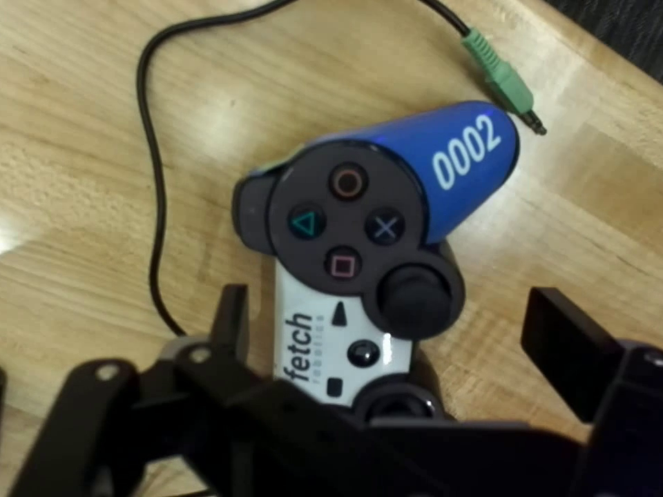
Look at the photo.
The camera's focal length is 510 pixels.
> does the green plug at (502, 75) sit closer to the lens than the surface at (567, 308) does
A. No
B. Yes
A
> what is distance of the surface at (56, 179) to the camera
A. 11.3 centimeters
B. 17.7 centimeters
B
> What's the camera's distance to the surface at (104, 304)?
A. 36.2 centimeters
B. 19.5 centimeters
B
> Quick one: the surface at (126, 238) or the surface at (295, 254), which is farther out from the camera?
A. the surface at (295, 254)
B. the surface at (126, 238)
B
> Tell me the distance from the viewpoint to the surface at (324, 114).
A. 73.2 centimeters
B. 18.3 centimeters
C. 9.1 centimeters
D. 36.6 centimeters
B
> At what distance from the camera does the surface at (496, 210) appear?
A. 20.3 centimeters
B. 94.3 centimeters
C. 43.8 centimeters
A
